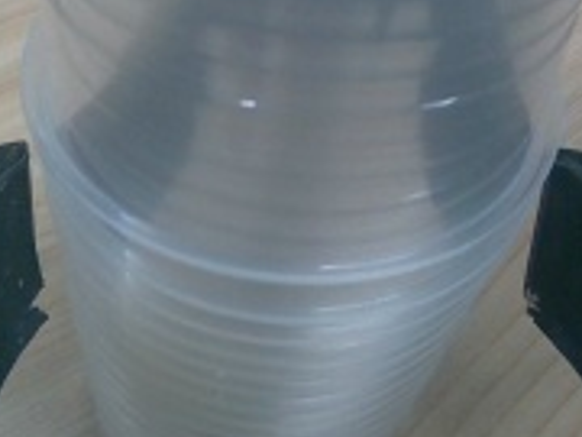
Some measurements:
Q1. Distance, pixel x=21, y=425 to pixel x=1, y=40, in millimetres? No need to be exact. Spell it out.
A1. One hundred forty-two millimetres.

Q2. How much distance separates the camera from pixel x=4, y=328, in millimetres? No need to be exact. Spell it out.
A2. Eighty-eight millimetres.

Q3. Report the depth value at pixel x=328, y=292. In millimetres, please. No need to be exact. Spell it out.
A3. Ninety-five millimetres.

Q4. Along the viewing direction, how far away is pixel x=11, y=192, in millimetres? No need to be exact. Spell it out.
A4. Eighty-eight millimetres.

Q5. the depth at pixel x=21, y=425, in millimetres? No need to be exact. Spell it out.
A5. One hundred fifty-nine millimetres.

